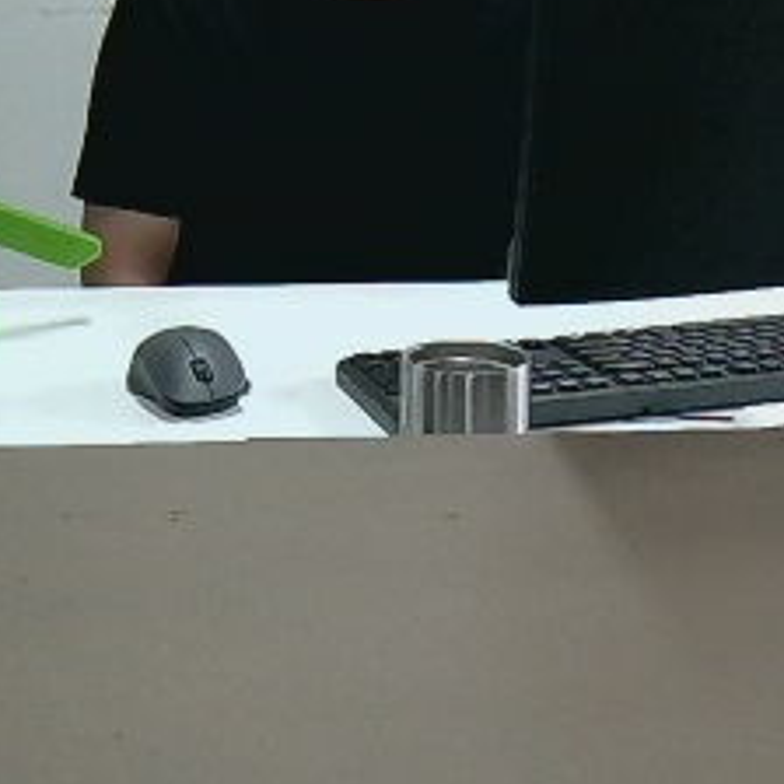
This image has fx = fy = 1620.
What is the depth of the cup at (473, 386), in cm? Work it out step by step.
Actual span: about 5.6 cm
Edges: (400, 386), (526, 386)
Span in the image = 526 - 400 = 126 px
Distance from the camera = focal length * actual span / span in the image = 1620 * 5.6 / 126 = 72.0 cm
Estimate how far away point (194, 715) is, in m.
0.45
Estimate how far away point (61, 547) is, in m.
0.56
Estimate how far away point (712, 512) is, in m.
0.60
